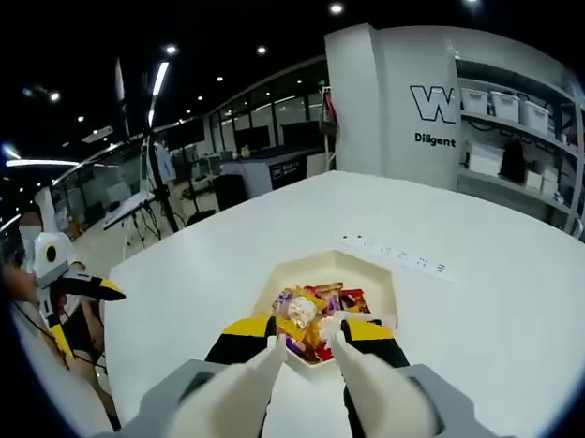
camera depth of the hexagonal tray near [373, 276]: 29.6 centimeters
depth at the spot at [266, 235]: 51.3 centimeters
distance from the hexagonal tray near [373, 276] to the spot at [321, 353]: 16.4 centimeters
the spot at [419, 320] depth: 21.4 centimeters
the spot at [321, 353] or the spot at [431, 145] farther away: the spot at [431, 145]
